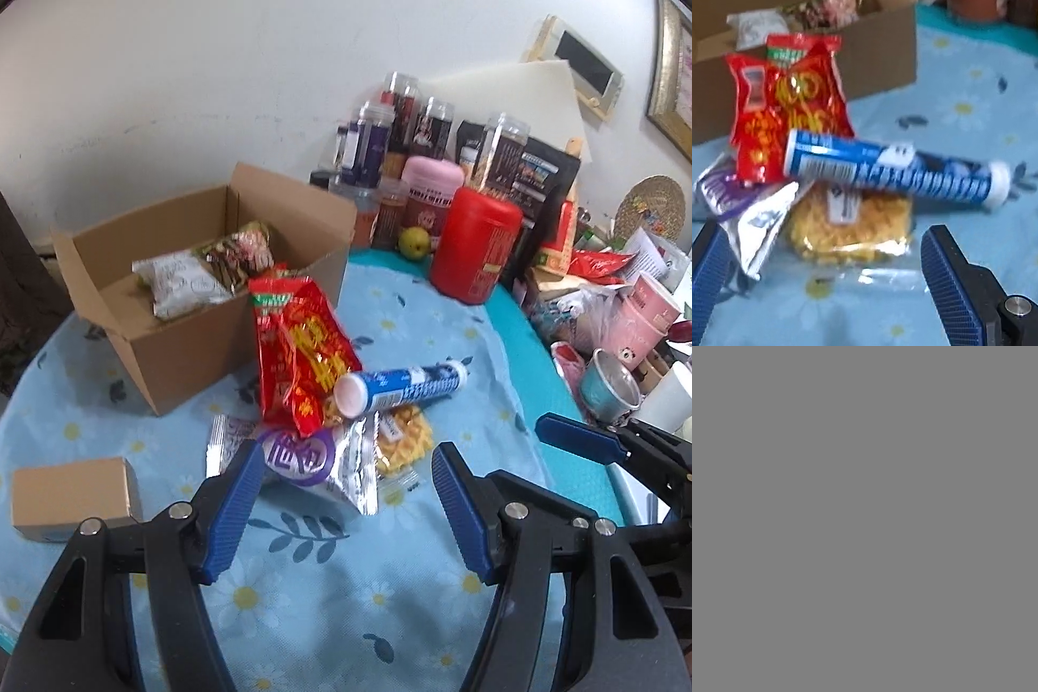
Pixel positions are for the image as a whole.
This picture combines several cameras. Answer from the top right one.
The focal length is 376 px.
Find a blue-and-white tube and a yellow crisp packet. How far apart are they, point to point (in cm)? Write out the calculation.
Blue-and-white tube: at (894, 175), depth ~ 21.4 cm
Yellow crisp packet: at (852, 220), depth ~ 22.0 cm
Offset across the image ~ 3.7 cm
Depth offset = 22.0 - 21.4 = 0.6 cm
Straight-line distance = sqrt(offset across the image**2 + depth offset**2) = sqrt(3.7**2 + 0.6**2) = 3.7 cm
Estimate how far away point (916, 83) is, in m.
0.357
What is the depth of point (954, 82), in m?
0.350
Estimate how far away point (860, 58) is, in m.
0.321
